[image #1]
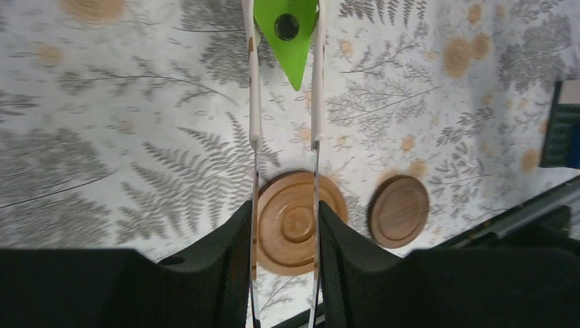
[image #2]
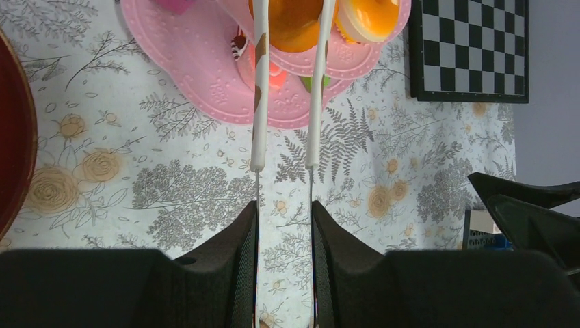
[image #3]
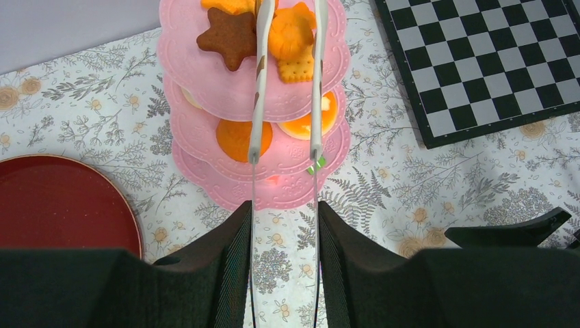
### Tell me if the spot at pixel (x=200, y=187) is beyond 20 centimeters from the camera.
Yes.

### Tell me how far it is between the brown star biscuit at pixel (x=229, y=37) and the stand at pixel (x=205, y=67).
2.9 centimeters.

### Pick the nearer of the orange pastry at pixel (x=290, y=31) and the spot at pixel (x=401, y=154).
The orange pastry at pixel (x=290, y=31).

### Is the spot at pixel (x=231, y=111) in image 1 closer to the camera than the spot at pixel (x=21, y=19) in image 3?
Yes.

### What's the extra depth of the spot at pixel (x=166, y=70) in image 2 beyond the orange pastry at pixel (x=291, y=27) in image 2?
7.9 centimeters.

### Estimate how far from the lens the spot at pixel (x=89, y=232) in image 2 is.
25.4 centimeters.

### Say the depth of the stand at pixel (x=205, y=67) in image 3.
22.5 centimeters.

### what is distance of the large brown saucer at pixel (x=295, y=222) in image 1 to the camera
30.0 centimeters.

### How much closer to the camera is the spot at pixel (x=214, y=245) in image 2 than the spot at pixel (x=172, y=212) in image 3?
33.2 centimeters.

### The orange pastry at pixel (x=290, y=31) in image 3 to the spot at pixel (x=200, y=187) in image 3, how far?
27.8 centimeters.

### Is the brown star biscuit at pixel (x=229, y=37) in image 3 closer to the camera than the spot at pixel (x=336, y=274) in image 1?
No.

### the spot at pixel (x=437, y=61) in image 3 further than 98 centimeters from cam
No.

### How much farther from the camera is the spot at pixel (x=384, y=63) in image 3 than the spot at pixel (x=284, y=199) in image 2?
12.8 centimeters.

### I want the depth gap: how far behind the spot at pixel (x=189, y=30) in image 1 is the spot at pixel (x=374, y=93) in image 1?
7.8 centimeters.

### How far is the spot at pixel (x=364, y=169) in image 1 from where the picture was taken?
32.5 centimeters.

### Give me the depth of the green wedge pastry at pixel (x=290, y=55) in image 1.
18.7 centimeters.

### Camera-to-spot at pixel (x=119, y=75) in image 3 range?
45.5 centimeters.

